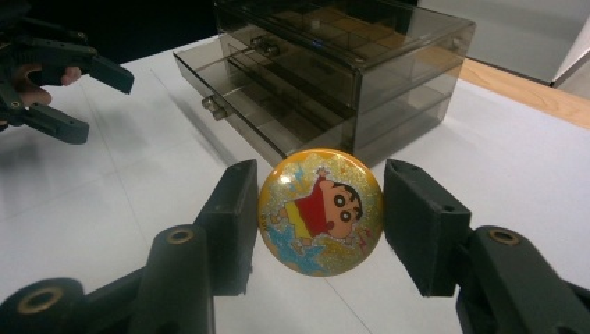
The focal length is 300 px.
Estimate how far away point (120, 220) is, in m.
0.251
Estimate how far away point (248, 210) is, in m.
0.085
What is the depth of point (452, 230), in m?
0.071
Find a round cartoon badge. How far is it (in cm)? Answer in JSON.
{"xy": [320, 199], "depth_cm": 8.8}
